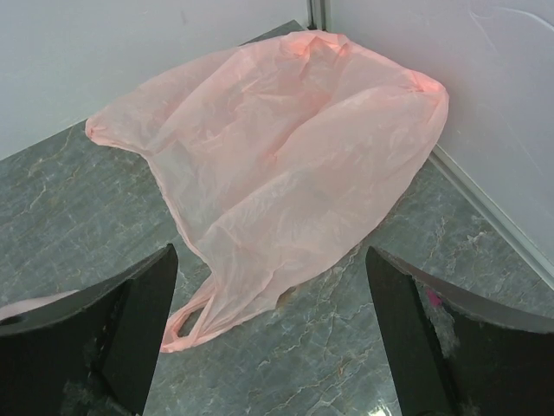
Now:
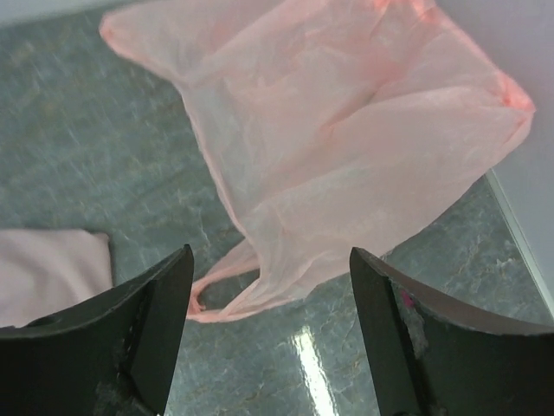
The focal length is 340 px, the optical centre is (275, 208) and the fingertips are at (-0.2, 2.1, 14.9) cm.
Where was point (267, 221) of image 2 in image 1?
[217, 240]
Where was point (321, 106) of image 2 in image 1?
[261, 139]
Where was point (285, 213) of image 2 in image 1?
[233, 229]
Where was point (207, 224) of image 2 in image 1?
[183, 265]
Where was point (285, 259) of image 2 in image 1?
[241, 272]
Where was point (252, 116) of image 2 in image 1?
[205, 162]
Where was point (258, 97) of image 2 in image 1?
[208, 146]
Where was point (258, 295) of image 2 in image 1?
[220, 311]
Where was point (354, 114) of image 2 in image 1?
[289, 137]
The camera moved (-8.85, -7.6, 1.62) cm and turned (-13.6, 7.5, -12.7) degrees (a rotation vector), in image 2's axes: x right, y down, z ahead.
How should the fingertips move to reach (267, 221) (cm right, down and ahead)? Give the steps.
Same point in image 1: (217, 240)
Lens distortion: small
Corrected for the turn = (217, 240) rotated by (13.6, -7.5, 12.7) degrees = (172, 140)
Parallax in x = 172 - 267 = -95 px
Pixels from centre = 172 - 275 = -103 px
Depth = (focal length * move right - pixels from centre * move ahead) / parallax = (340 * (-8.85) - (-103) * 1.62) / (-95) = (-3009 - (-166.86)) / (-95) = -2842.14 / (-95) = 29.9 cm
Right of the camera = (x - centre x) * depth / focal length = (267 - 275) * 29.9 / 340 = -0.7 cm
Down from the camera = (y - centre y) * depth / focal length = (221 - 208) * 29.9 / 340 = 1.1 cm
From the fingertips = (right, down, depth) - fingertips = (-0.7, 1.1, 29.9) - (-0.2, 2.1, 14.9) = (-0.5, -1.0, 15.0) cm
If I closed now, would that point be between the fingertips? no
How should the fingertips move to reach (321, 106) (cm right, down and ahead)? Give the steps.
Same point in image 1: (261, 139)
Lens distortion: small
Corrected for the turn = (261, 139) rotated by (13.6, -7.5, 12.7) degrees = (240, 41)
Parallax in x = 240 - 321 = -81 px
Pixels from centre = 240 - 275 = -35 px
Depth = (focal length * move right - pixels from centre * move ahead) / parallax = (340 * (-8.85) - (-35) * 1.62) / (-81) = (-3009 - (-56.7)) / (-81) = -2952.3 / (-81) = 36.4 cm
Right of the camera = (x - centre x) * depth / focal length = (321 - 275) * 36.4 / 340 = 4.9 cm
Down from the camera = (y - centre y) * depth / focal length = (106 - 208) * 36.4 / 340 = -10.9 cm
From the fingertips = (right, down, depth) - fingertips = (4.9, -10.9, 36.4) - (-0.2, 2.1, 14.9) = (5.1, -13.0, 21.5) cm
If I closed now, would that point be between the fingertips? no
